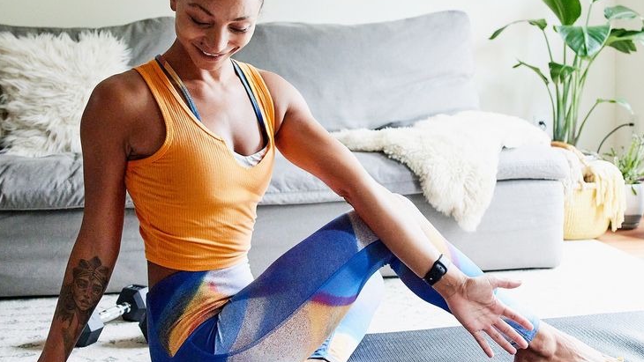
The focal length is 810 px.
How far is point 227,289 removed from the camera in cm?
148

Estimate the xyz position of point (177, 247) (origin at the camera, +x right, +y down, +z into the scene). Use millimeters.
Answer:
(-258, 120, 1456)

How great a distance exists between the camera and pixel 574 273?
2.67m

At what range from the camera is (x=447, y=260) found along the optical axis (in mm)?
1502

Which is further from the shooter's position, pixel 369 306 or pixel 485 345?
pixel 369 306

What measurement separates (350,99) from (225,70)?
1.78 m

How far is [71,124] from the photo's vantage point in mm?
2893

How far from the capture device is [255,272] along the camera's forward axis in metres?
2.62

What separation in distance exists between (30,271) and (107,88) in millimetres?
1330

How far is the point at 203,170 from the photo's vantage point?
1.40 meters

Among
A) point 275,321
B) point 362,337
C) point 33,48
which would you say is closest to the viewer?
point 275,321

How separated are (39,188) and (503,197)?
4.85 ft

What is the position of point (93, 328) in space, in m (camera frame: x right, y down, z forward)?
(-0.58, 0.38, 2.07)

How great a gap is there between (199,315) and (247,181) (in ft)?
0.83

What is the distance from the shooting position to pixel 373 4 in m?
3.79

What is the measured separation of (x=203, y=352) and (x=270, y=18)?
2564 mm

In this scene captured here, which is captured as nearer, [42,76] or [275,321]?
[275,321]

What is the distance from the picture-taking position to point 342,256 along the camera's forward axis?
4.70 ft

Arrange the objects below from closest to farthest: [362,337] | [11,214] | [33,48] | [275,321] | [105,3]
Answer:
[275,321]
[362,337]
[11,214]
[33,48]
[105,3]

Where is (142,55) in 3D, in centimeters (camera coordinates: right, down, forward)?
(-70, -49, 320)

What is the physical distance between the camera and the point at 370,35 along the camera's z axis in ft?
11.0

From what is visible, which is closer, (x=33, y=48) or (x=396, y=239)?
(x=396, y=239)

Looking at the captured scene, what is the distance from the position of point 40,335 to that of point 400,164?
120 cm
